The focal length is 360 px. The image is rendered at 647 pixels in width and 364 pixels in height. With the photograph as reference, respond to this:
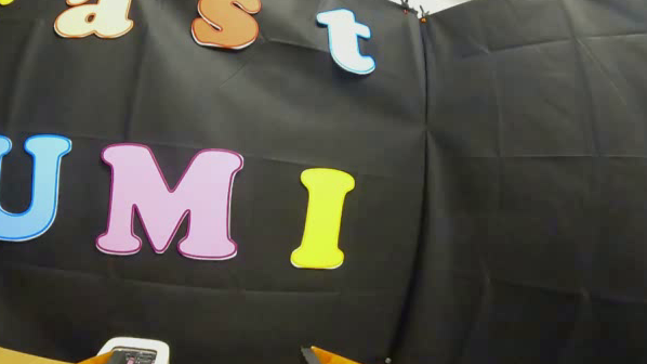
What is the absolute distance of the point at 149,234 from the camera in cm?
80.6

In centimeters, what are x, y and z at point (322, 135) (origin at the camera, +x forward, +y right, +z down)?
(103.6, 0.3, -15.3)

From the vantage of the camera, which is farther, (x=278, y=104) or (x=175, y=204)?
(x=278, y=104)

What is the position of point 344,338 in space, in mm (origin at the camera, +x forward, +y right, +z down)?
(1003, 97, 543)

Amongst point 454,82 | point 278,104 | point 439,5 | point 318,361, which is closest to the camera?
point 318,361

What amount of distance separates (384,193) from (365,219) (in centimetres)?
11.6

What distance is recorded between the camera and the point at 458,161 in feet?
3.637

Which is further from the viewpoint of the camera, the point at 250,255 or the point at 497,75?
the point at 497,75

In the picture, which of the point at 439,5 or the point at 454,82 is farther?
the point at 439,5

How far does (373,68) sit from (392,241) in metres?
0.648

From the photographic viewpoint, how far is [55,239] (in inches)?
27.15

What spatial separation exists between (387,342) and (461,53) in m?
1.175

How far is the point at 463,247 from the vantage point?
1010mm

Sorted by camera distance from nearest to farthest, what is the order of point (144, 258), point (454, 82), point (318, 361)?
1. point (318, 361)
2. point (144, 258)
3. point (454, 82)

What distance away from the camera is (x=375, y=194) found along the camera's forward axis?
1.088 meters

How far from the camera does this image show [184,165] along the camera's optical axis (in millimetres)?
862

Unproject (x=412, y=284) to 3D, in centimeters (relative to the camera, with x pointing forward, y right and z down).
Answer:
(111.8, 32.1, 37.4)

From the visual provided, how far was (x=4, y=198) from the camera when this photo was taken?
24.24 inches

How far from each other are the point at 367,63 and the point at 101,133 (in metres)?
0.891

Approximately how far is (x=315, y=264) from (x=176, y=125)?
58.8cm

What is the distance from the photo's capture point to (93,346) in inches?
27.46

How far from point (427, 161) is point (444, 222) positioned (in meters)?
0.253

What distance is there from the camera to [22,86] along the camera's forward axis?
2.152ft
